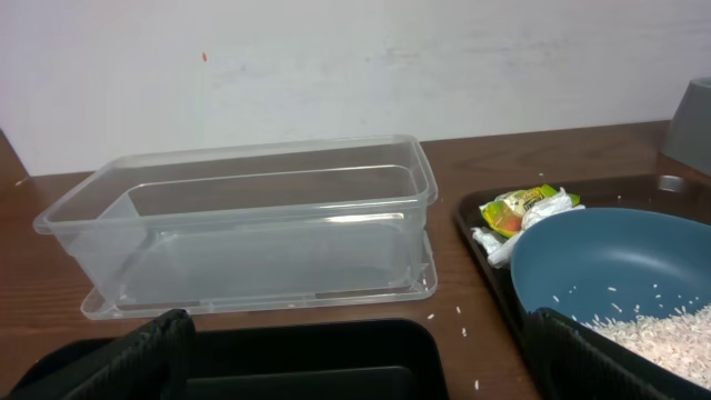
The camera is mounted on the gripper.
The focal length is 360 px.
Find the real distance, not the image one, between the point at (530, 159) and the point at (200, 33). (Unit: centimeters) about 51.5 centimeters
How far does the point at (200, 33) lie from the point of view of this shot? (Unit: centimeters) about 51.6 centimeters
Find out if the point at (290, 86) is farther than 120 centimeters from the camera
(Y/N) N
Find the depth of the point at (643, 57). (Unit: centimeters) about 56.8 centimeters
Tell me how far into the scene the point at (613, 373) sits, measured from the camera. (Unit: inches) about 2.4 inches
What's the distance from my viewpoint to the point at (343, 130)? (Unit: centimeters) about 60.1 centimeters
